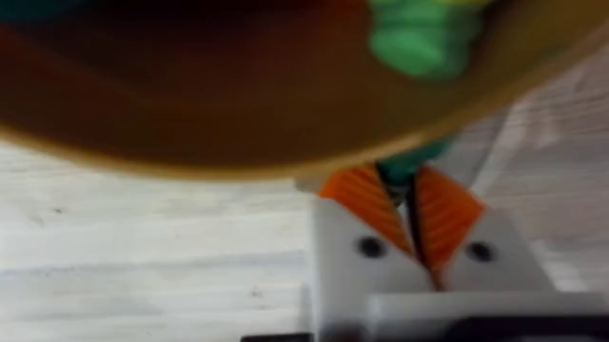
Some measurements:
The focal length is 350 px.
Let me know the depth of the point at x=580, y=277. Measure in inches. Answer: 9.5 in.
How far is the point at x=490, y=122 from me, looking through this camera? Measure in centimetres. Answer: 17.3 cm.
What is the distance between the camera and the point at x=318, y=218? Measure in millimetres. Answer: 127 mm.
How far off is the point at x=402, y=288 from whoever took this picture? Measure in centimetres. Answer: 10.2 cm.
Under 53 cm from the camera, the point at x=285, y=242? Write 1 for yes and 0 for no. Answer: 1
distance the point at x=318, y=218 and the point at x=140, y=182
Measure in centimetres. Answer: 12.1 cm.
